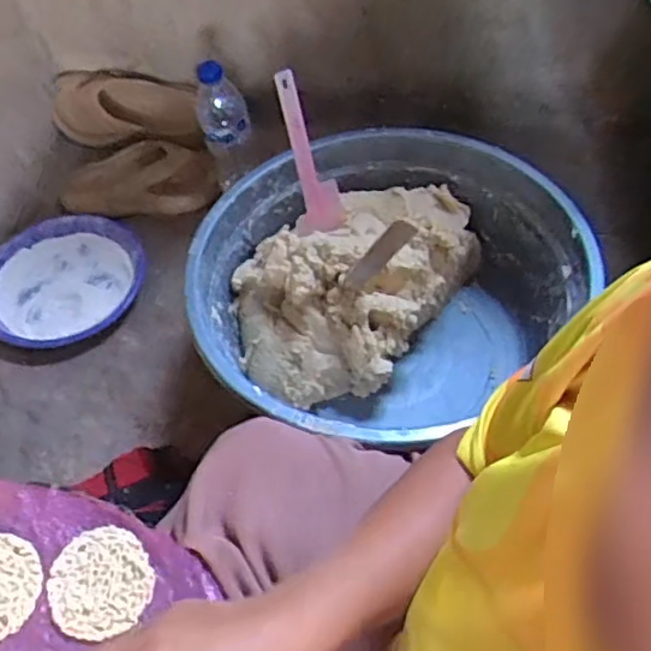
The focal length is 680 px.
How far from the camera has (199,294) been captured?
2.288 ft

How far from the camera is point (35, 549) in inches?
20.39

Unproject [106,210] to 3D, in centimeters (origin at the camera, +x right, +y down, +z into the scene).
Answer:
(-31.7, -16.6, 98.5)

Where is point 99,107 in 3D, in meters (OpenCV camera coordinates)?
(-0.343, -0.330, 1.034)

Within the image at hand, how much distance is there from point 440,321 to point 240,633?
1.847ft

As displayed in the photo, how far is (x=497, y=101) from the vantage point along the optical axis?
37.85 inches

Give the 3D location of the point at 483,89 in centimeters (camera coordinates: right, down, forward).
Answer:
(22.1, -33.0, 95.3)

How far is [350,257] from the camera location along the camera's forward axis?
2.418 feet

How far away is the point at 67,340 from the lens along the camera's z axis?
892 millimetres

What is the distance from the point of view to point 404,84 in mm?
977

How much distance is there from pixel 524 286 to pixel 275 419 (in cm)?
36.0

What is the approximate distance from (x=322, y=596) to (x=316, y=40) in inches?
30.83

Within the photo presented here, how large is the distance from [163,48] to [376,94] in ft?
1.049

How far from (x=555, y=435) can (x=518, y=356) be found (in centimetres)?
50.7

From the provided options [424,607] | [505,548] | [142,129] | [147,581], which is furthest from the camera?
[142,129]

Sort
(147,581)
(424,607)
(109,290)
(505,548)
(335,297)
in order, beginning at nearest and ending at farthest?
(505,548), (424,607), (147,581), (335,297), (109,290)

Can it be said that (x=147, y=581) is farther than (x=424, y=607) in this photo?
Yes

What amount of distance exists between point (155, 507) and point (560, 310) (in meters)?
0.476

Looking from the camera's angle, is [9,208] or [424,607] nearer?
[424,607]

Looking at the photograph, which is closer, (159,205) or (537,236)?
(537,236)

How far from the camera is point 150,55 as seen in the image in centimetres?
101.7

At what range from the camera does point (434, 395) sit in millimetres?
792

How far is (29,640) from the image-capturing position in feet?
1.583
